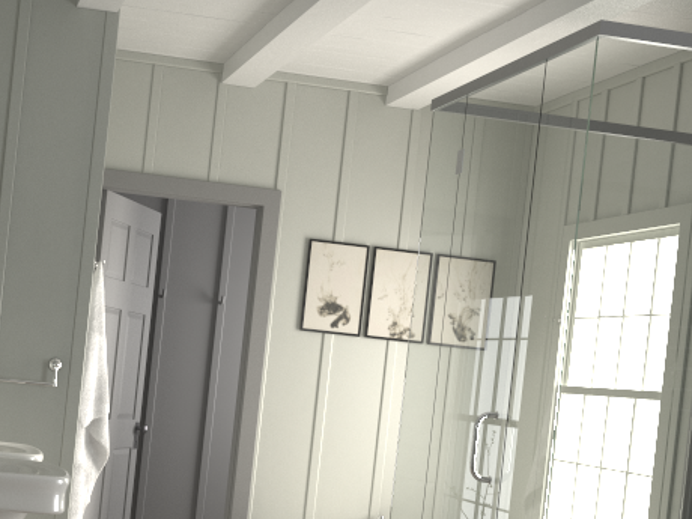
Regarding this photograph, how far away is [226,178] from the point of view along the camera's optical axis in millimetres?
6673

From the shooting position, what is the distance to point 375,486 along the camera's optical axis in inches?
268

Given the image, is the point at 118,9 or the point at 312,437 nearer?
the point at 118,9

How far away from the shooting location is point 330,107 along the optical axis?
686 centimetres

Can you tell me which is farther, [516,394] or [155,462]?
[155,462]

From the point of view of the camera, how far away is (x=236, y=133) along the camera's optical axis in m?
6.70

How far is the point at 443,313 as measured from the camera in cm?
486

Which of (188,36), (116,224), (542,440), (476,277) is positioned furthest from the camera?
(116,224)

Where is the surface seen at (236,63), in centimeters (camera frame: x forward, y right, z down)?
(641, -52, -92)

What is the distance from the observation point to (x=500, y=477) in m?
4.25

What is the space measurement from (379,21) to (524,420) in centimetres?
225

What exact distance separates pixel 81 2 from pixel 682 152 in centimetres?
248

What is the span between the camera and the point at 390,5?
5.55 metres

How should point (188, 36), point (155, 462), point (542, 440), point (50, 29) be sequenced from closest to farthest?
point (542, 440)
point (50, 29)
point (188, 36)
point (155, 462)

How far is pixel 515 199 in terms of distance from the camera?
4.43m

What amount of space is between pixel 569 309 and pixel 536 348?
0.20 metres

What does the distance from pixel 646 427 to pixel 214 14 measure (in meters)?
2.74

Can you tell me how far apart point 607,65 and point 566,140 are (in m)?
0.24

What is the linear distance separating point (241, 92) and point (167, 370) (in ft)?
6.32

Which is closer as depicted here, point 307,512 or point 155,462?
point 307,512

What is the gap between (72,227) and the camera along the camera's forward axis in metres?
5.40

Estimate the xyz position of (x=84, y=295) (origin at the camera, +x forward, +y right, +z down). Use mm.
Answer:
(5391, -1059, 140)

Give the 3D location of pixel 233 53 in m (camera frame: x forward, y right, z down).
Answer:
(6.48, -0.54, -0.98)
